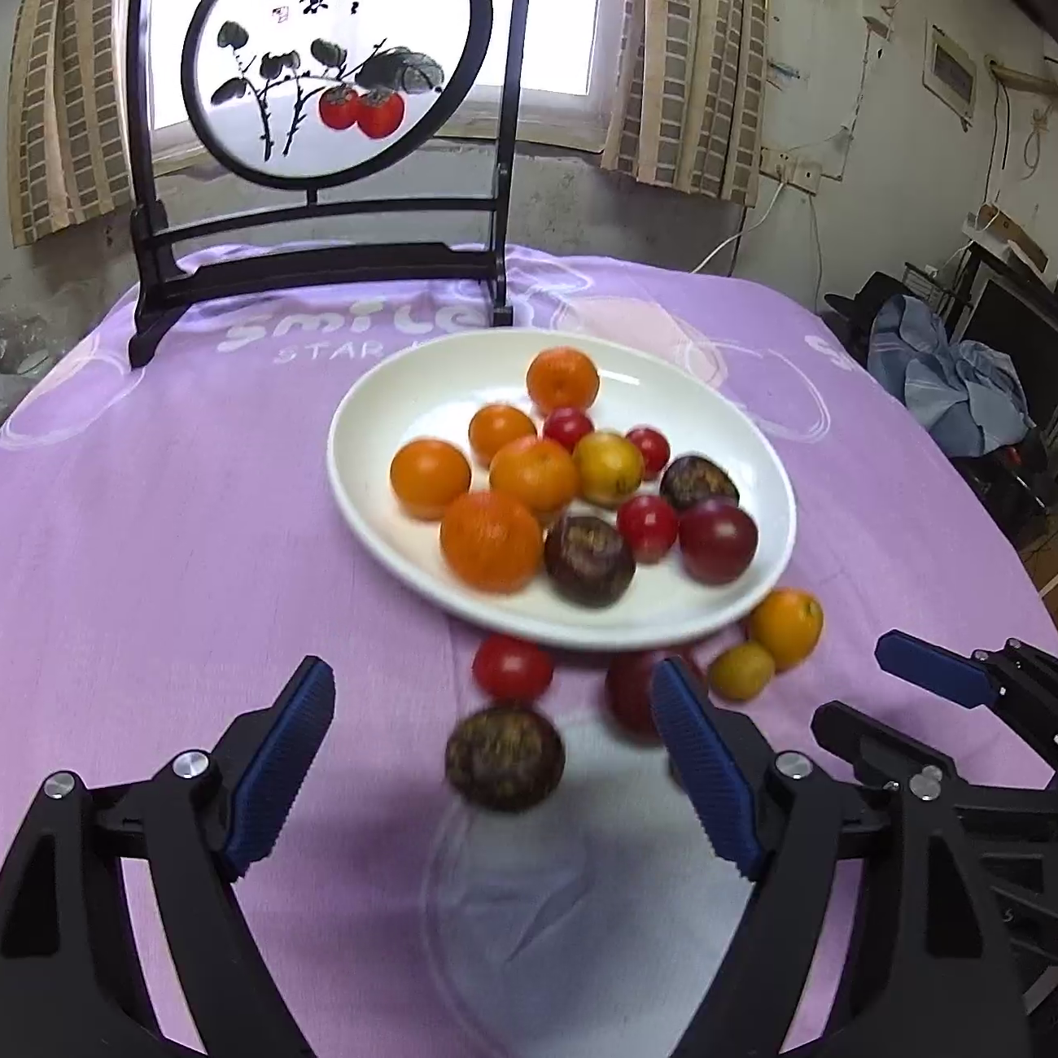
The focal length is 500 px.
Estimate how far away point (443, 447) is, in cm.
23.2
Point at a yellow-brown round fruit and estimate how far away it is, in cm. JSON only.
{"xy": [609, 465], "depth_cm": 24.0}
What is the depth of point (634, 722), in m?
0.165
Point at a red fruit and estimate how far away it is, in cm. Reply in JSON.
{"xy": [645, 519], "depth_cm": 22.2}
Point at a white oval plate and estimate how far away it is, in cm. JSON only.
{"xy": [428, 391], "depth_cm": 30.8}
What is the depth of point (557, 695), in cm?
19.6
